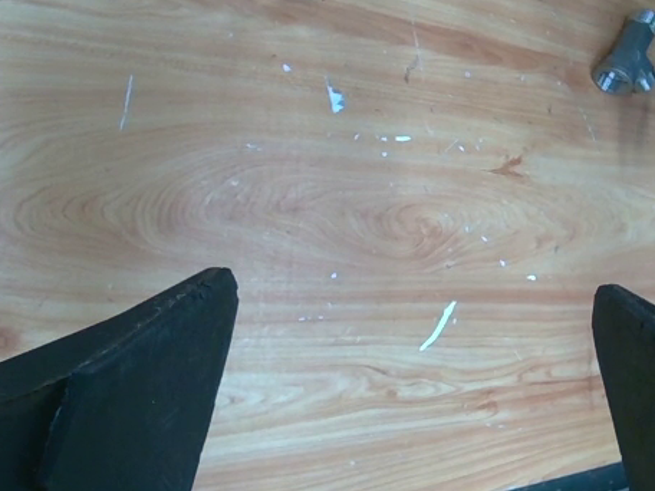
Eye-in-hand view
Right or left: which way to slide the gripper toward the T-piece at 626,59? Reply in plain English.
That's right.
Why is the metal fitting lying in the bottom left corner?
It's actually in the top right corner.
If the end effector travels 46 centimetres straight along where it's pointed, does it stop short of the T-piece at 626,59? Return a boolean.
False
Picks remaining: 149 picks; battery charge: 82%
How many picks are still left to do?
There are 149 picks remaining.
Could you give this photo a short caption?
Worn wood-grain surface between dark gripper fingers
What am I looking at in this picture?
A scratched, wood-patterned surface with pale chips and marks is seen from above, with two dark gripper fingers at the lower edges and a metal fitting in the top right corner.
